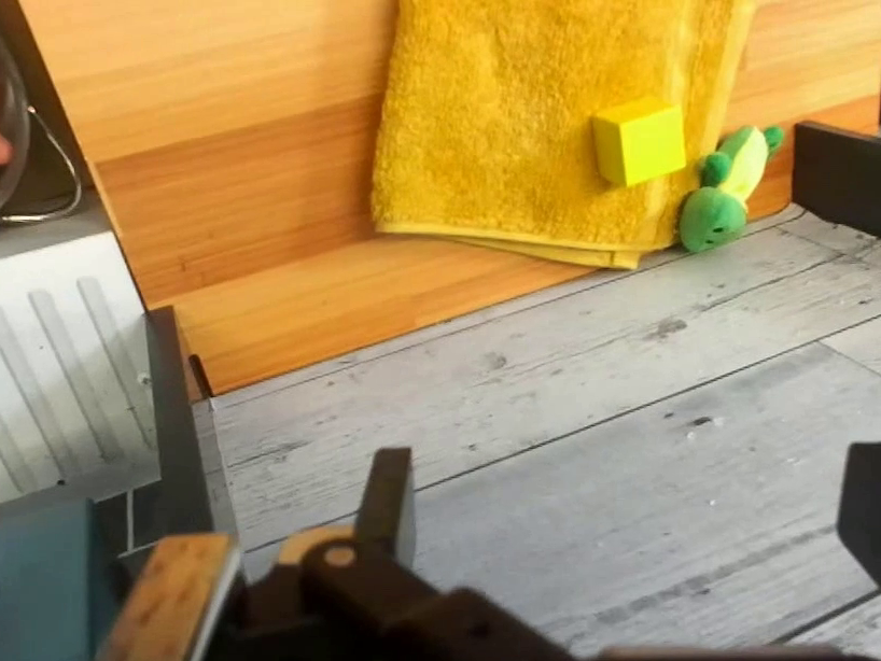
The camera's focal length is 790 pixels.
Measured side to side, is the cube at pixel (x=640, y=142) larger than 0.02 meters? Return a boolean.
true
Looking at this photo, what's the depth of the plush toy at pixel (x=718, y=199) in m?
0.386
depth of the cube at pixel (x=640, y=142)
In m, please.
0.349
